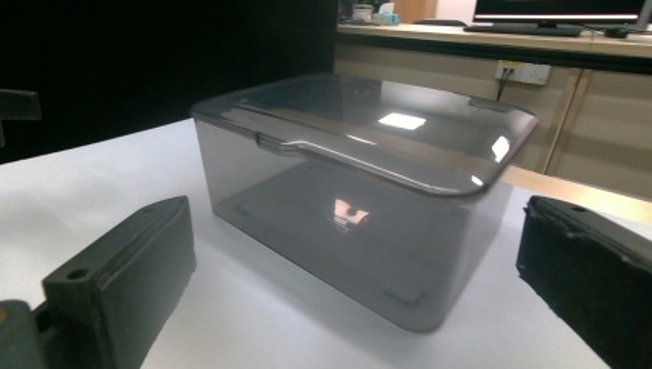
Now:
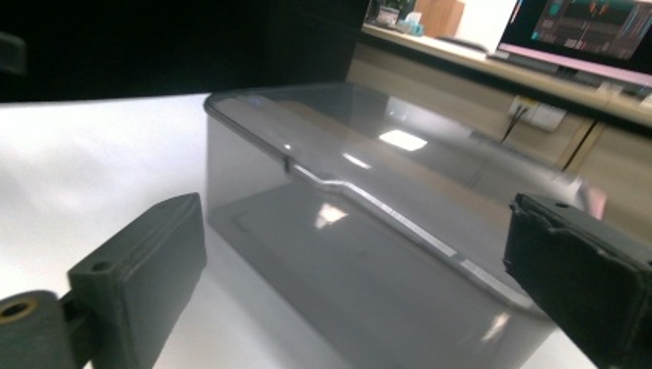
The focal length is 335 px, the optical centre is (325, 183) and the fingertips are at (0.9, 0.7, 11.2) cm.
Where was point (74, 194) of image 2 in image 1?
[100, 213]
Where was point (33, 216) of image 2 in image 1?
[70, 235]
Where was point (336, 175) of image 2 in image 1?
[299, 138]
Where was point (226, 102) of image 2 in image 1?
[208, 104]
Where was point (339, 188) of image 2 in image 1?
[299, 146]
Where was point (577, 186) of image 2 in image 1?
[530, 119]
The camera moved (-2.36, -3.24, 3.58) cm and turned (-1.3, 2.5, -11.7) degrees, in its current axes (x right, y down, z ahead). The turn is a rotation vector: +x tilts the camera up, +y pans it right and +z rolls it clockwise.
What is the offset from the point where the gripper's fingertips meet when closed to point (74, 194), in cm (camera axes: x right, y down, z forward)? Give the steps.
Match in image 1: (100, 213)
Lens distortion: small
Without the rotation = (100, 213) rotated by (1.3, -2.5, 11.7) degrees = (78, 157)
Disparity in y = 157 - 194 = -37 px
Pixels from centre = 157 - 183 = -26 px
Depth = (focal length * move down - pixels from centre * move ahead) / disparity = (335 * (-3.24) - (-26) * 3.58) / (-37) = (-1085.4 - (-93.08)) / (-37) = -992.32 / (-37) = 26.8 cm
Right of the camera: about -20.3 cm
Down from the camera: about 0.9 cm
From the fingertips = (right, down, depth) - fingertips = (-20.3, 0.9, 26.8) - (0.9, 0.7, 11.2) = (-21.2, 0.2, 15.6) cm
Would the fingertips close on that exact spot? no
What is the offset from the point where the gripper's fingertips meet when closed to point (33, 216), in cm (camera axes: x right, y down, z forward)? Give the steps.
Match in image 1: (70, 235)
Lens distortion: small
Without the rotation = (70, 235) rotated by (1.3, -2.5, 11.7) degrees = (42, 173)
Disparity in y = 173 - 216 = -43 px
Pixels from centre = 173 - 183 = -10 px
Depth = (focal length * move down - pixels from centre * move ahead) / disparity = (335 * (-3.24) - (-10) * 3.58) / (-43) = (-1085.4 - (-35.8)) / (-43) = -1049.6 / (-43) = 24.4 cm
Right of the camera: about -21.5 cm
Down from the camera: about 2.4 cm
From the fingertips = (right, down, depth) - fingertips = (-21.5, 2.4, 24.4) - (0.9, 0.7, 11.2) = (-22.4, 1.7, 13.2) cm
Would the fingertips close on that exact spot? no
